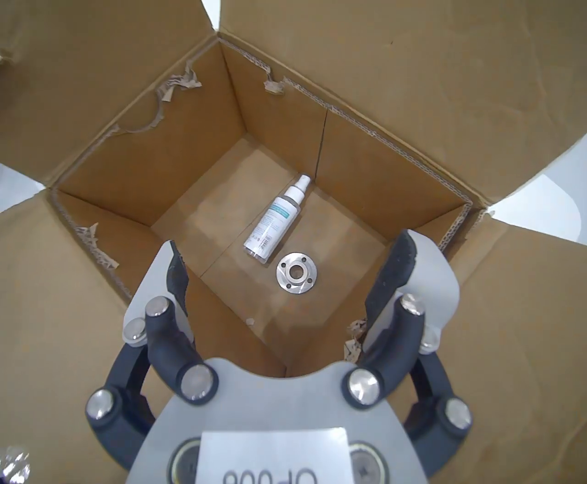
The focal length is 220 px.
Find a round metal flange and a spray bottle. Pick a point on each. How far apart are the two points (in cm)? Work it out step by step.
Round metal flange: pixel (296, 272), depth ≈ 31.0 cm
Spray bottle: pixel (275, 221), depth ≈ 29.1 cm
Offset across the image ≈ 7.6 cm
Depth offset = 31.0 - 29.1 = 1.9 cm
Total distance = √(offset across the image² + depth offset²) = √(7.6² + 1.9²) = 7.8 cm
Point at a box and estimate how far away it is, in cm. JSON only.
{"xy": [136, 136], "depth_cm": 22.7}
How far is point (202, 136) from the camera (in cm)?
29.6
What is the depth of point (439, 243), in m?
0.165
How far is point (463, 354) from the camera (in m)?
0.119
